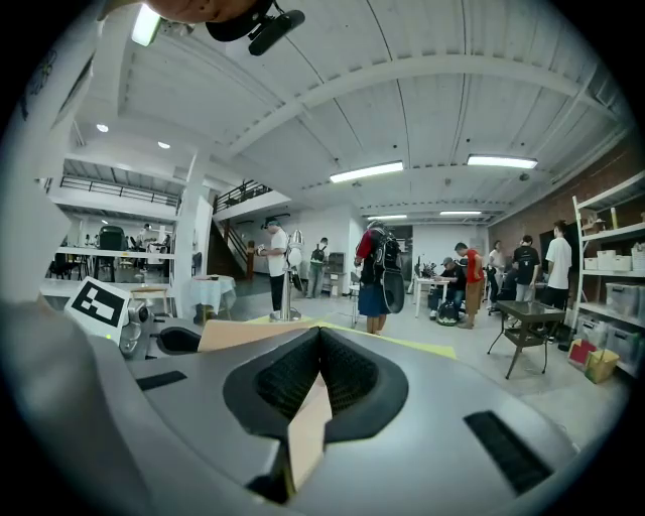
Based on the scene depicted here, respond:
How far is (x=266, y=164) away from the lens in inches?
105.38

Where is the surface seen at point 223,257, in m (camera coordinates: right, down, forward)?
(-3.218, 0.089, 4.423)

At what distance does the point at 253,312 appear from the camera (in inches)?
94.20

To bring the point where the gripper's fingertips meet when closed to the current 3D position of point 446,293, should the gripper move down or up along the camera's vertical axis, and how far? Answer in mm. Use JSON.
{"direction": "down", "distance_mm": 723}

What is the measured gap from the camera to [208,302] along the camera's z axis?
1609mm

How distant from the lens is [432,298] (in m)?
2.786

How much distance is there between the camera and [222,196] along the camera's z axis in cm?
581.7

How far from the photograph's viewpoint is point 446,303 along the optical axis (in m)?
2.217

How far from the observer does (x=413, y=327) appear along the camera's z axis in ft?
7.509

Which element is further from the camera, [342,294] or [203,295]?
[342,294]

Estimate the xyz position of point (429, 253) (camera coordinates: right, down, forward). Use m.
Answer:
(3.722, -0.045, 4.562)

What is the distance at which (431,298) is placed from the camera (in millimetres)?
2839

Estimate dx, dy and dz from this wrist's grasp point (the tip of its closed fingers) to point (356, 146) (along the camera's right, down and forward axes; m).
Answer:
(0.563, -1.803, 2.000)

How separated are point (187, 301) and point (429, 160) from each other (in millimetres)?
4450

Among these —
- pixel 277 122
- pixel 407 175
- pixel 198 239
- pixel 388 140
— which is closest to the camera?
pixel 277 122

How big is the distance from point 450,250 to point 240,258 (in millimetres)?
7470

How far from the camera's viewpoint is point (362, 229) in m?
5.333

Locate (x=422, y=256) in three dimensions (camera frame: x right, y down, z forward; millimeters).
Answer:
(3505, 59, 4679)

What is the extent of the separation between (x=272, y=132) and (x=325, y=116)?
83.0 cm

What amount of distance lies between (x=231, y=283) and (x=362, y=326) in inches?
84.81

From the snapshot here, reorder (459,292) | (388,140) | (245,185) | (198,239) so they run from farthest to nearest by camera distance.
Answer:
(245,185) → (198,239) → (459,292) → (388,140)

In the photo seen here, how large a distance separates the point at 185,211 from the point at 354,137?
2.642 metres

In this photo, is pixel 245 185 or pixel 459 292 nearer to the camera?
pixel 459 292

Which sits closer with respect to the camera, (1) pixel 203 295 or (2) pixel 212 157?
(1) pixel 203 295

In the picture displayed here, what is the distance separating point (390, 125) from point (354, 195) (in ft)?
7.669

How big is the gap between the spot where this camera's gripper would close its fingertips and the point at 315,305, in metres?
3.393

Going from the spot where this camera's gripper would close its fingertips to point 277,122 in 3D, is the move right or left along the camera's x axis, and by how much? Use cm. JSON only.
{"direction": "left", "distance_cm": 54.1}
